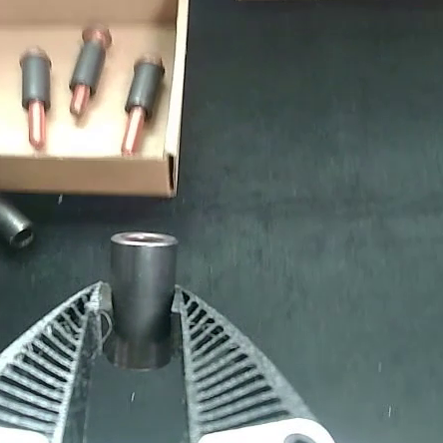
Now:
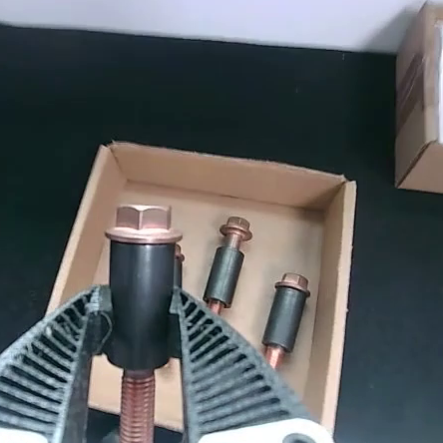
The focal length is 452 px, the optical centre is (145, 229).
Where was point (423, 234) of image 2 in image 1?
[258, 28]
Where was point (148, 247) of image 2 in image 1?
moved
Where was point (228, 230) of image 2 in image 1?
[90, 33]
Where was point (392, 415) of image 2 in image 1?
[245, 152]
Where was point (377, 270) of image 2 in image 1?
[223, 57]
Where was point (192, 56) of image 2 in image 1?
out of view
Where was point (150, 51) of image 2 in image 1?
out of view
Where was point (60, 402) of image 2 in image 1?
on the gripper
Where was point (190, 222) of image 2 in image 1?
[60, 47]
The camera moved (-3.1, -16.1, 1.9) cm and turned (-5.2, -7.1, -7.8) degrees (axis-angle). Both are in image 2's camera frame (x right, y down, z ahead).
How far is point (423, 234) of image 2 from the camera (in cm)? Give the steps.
Match in image 1: (258, 28)
Lens distortion: small
Corrected for the turn = (258, 28) rotated by (5.2, 7.1, 7.8) degrees = (359, -11)
Disparity in y = -11 - 234 = -245 px
Pixels from centre = -11 - 229 = -240 px
Depth = (focal length * move down - pixels from centre * move ahead) / disparity = (452 * (-16.1) - (-240) * 1.9) / (-245) = (-7277.2 - (-456)) / (-245) = -6821.2 / (-245) = 27.8 cm
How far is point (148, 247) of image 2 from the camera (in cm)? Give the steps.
Match in image 1: it moved, so can't triangulate
Depth by eye ≈ 11.8 cm
